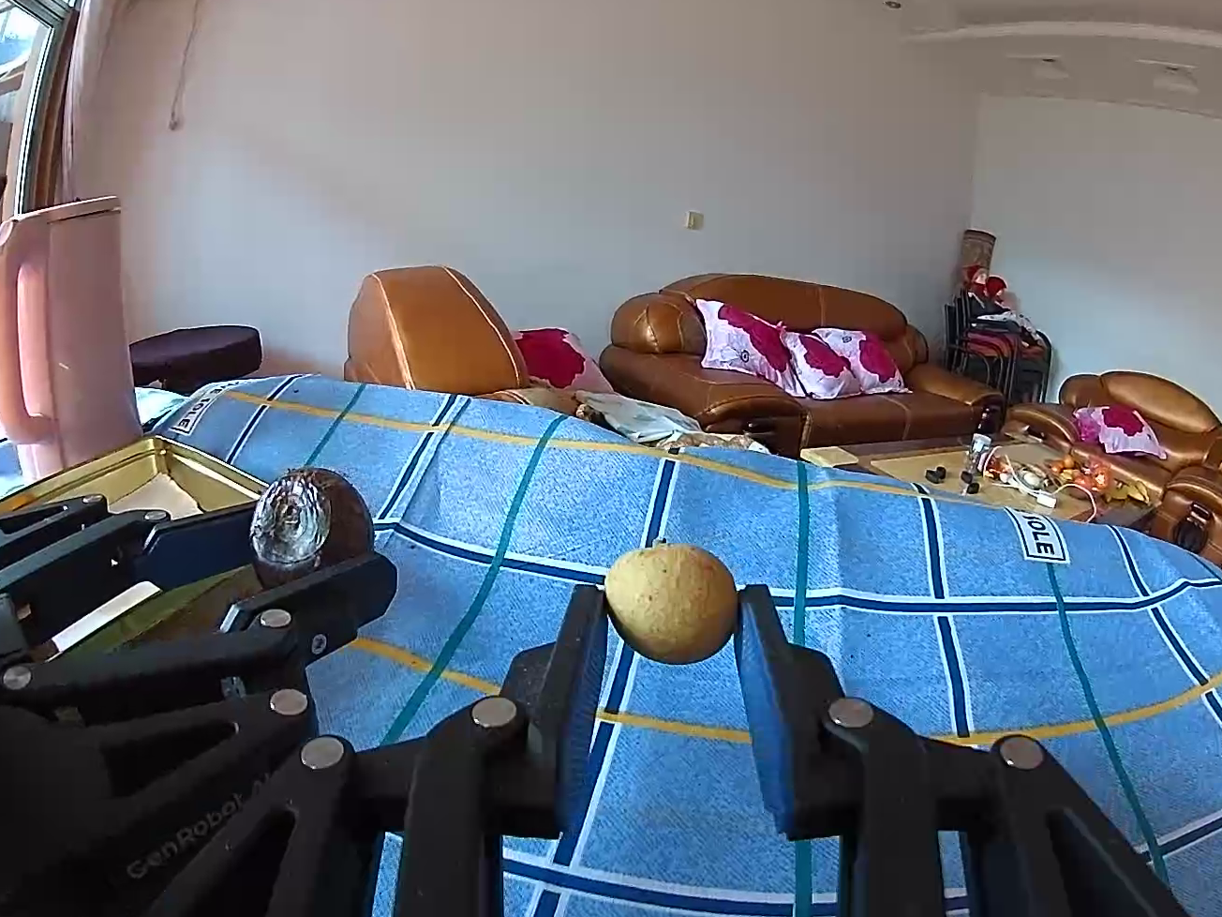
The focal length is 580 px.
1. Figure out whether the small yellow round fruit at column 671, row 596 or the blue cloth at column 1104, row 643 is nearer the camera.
The small yellow round fruit
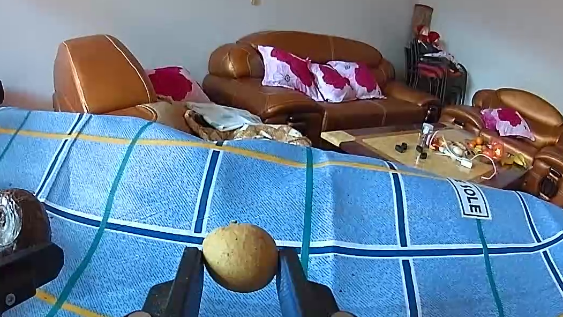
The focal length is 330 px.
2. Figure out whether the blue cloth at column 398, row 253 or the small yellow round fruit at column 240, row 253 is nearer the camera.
The small yellow round fruit
